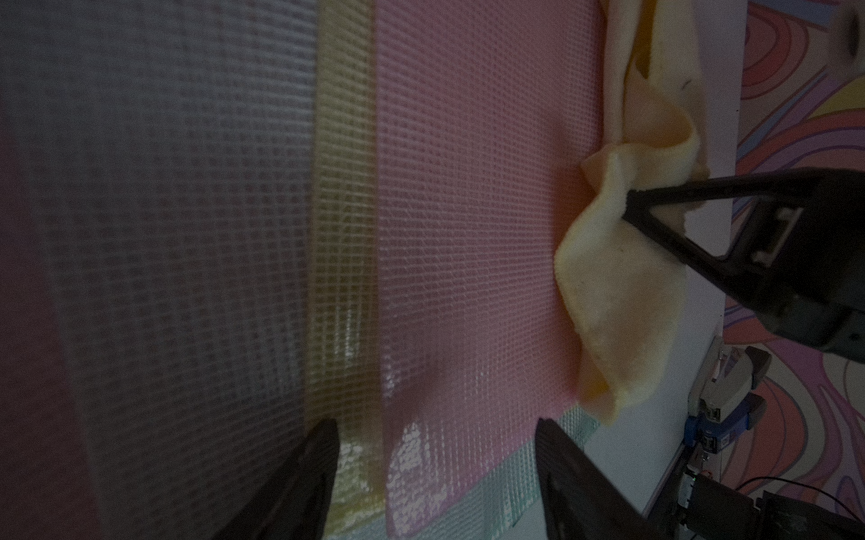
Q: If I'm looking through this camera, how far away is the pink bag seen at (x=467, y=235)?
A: 11.7 cm
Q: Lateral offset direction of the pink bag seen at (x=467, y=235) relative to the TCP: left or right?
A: Right
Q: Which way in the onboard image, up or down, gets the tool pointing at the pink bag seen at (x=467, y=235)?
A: Up
